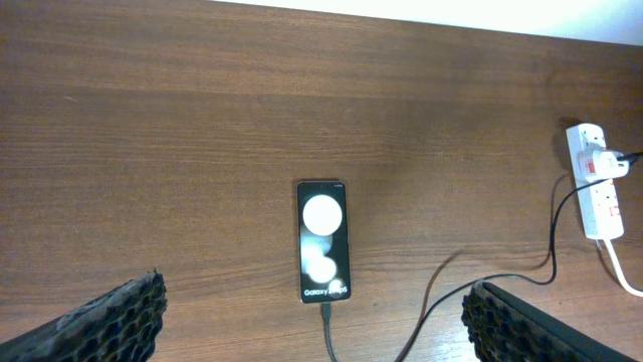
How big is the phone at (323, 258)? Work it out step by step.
Actual size ≈ 16.5 cm
Opposite edges: (322, 181), (325, 301)
Size in pixels = √((325 - 322)² + (301 - 181)²) = 120 px
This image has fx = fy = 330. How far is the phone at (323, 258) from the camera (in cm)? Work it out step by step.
Depth = focal length × actual size / size in pixels = 330 × 16.5 / 120 = 45.4 cm
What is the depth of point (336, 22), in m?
0.535
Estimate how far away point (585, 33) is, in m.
0.649
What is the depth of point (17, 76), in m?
0.408
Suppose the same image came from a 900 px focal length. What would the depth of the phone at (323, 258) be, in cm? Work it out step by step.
Depth = focal length × actual size / size in pixels = 900 × 16.5 / 120 = 123.8 cm
